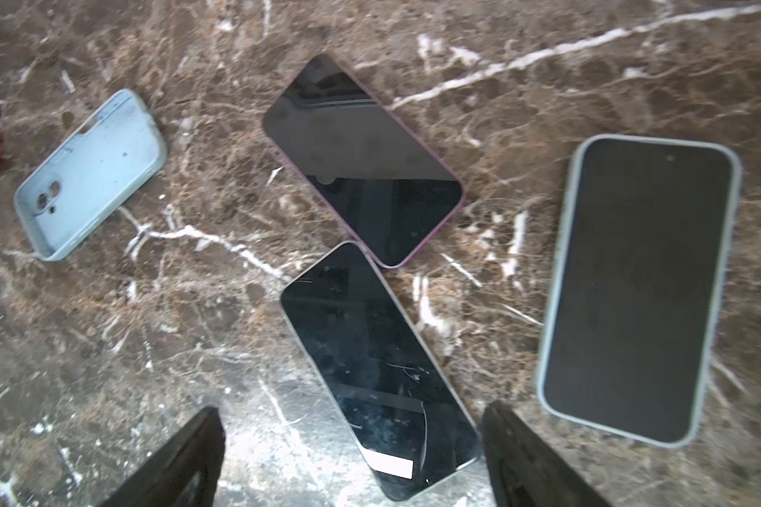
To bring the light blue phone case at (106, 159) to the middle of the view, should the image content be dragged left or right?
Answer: right
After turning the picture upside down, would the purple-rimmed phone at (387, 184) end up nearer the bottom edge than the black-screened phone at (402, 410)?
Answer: yes
